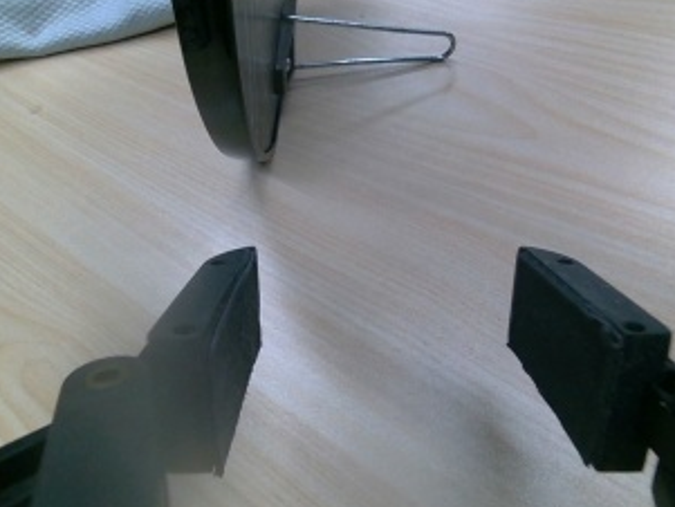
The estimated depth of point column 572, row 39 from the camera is 21.1 cm.
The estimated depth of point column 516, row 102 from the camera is 19.2 cm.
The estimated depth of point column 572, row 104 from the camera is 18.8 cm.
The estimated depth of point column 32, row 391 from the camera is 14.6 cm.
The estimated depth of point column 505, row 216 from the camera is 16.2 cm.
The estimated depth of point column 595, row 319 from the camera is 7.3 cm.
